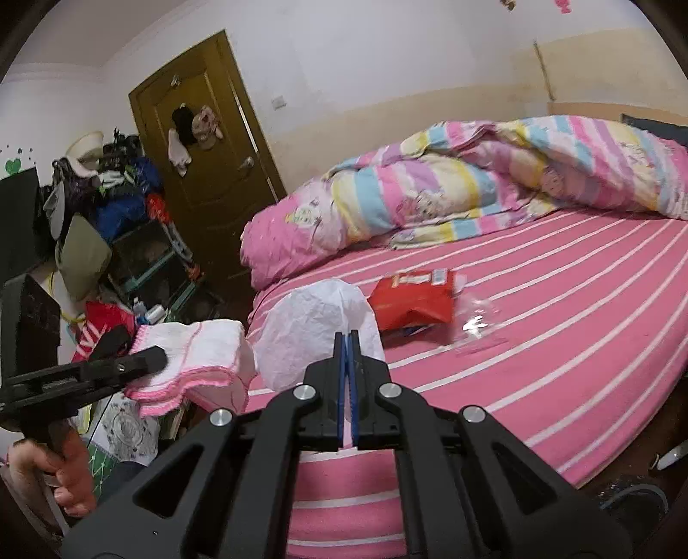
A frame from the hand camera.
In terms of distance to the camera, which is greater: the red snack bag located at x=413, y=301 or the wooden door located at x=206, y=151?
the wooden door
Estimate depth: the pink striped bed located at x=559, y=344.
0.28 metres
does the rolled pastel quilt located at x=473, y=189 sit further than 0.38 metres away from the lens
yes
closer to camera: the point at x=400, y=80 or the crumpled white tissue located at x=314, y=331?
the crumpled white tissue located at x=314, y=331
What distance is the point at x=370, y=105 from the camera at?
1.50 metres
